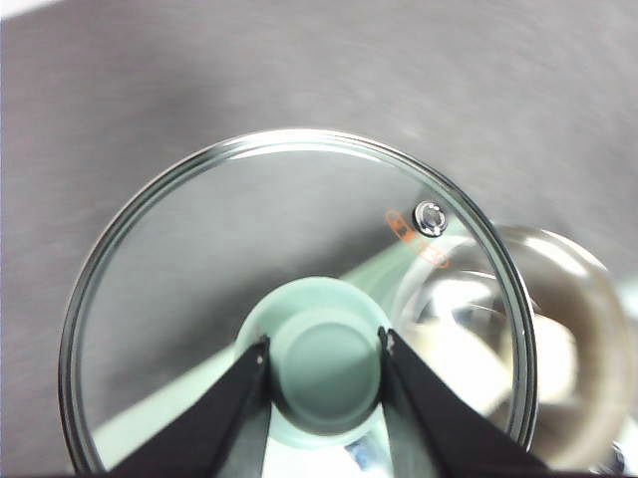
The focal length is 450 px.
- the spot at (x=413, y=242) compared to the spot at (x=83, y=352), nearer: The spot at (x=83, y=352).
- range delta the spot at (x=491, y=111) minus the spot at (x=137, y=247): 9.5 cm.
- depth at the spot at (x=394, y=115): 45.7 cm.
- the spot at (x=490, y=106) z-depth: 47.8 cm.
- distance from camera to the spot at (x=115, y=234): 15.3 cm.
- distance between the spot at (x=83, y=352) and the spot at (x=137, y=247): 25.0 cm.
- the spot at (x=115, y=234) to the spot at (x=490, y=106) straight line: 43.0 cm.
